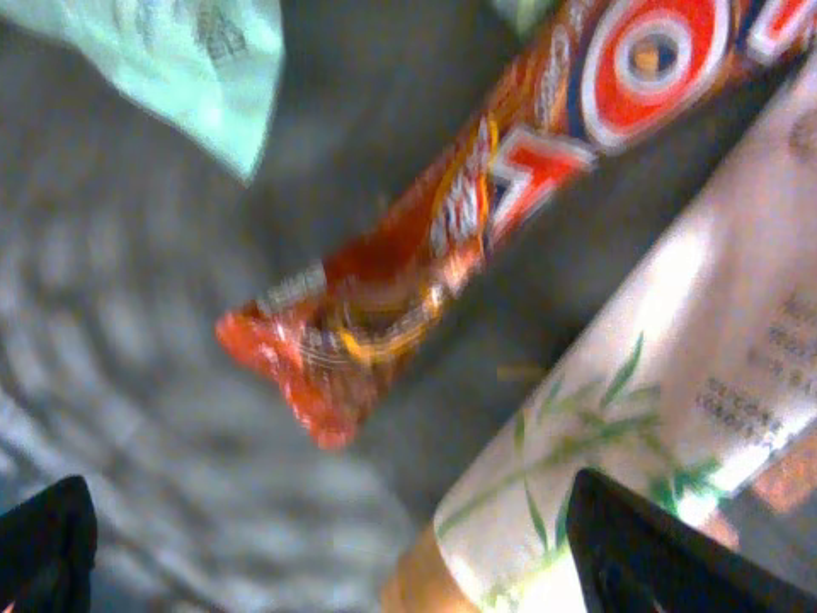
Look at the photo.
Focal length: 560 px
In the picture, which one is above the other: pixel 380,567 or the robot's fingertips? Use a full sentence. In the picture, the robot's fingertips are above pixel 380,567.
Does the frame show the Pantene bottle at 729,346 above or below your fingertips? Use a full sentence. The Pantene bottle at 729,346 appears above the fingertips in the frame.
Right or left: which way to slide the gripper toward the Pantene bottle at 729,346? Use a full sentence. The side of the gripper that the Pantene bottle at 729,346 is on is the right.
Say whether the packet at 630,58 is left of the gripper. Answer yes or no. No.
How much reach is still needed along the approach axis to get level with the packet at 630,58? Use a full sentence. The axial distance from the jaws to the packet at 630,58 is 0.037 metres.
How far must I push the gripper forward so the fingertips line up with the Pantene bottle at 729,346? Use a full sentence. To be level with the Pantene bottle at 729,346, the gripper must still advance 0.023 metres.
